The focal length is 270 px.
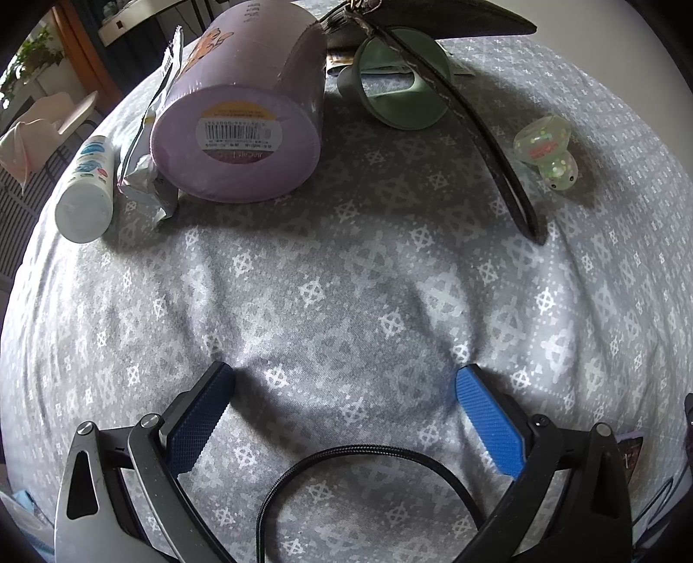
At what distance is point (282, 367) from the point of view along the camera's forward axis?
138 mm

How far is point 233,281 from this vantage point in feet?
0.492

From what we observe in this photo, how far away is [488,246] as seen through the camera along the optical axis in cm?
14.5

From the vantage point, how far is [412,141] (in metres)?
0.169

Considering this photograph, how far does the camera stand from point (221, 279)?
151mm

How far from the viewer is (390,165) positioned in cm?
16.3

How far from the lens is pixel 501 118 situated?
6.94 inches

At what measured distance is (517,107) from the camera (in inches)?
7.20

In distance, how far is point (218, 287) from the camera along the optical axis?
15.0 centimetres
